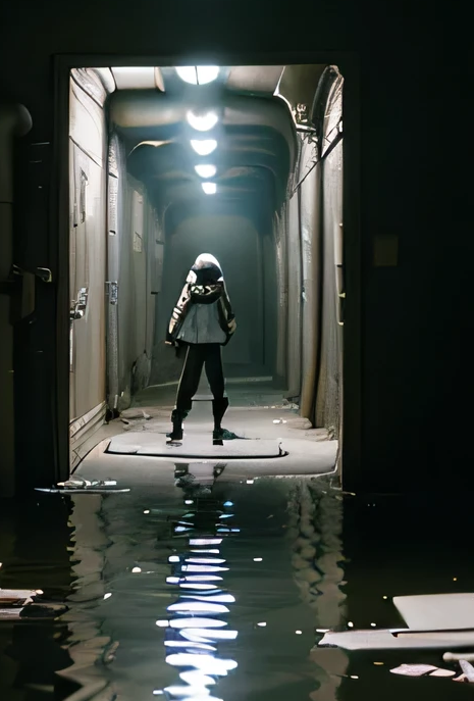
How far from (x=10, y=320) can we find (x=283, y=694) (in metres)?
3.64

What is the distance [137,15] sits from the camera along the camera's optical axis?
6.27m

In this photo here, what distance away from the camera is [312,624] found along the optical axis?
146 inches

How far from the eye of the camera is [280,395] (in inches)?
527

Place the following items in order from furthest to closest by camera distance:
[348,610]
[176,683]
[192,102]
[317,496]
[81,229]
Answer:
[192,102], [81,229], [317,496], [348,610], [176,683]

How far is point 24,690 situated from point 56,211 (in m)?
3.80

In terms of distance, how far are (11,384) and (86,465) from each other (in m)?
1.23

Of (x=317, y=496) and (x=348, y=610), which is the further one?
(x=317, y=496)

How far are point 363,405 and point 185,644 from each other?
3075 millimetres

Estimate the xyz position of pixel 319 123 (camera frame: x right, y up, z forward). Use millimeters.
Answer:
(782, 2146, 9795)

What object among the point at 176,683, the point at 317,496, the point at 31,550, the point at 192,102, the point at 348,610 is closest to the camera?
the point at 176,683

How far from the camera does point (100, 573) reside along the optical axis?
4.39 m

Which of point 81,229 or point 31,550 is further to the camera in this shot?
point 81,229

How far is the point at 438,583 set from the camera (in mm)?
4321

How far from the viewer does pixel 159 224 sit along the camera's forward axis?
737 inches

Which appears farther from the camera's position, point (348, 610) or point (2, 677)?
point (348, 610)

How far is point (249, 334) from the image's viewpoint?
21.7 m

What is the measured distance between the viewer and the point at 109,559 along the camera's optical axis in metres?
4.64

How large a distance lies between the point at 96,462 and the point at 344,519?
2390mm

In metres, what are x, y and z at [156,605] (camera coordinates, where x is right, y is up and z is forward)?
(-0.30, -0.93, 3.93)

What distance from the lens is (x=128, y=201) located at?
13.0m

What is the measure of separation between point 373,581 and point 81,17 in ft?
12.7

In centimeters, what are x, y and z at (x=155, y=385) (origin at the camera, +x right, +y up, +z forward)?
(-132, -54, 1704)
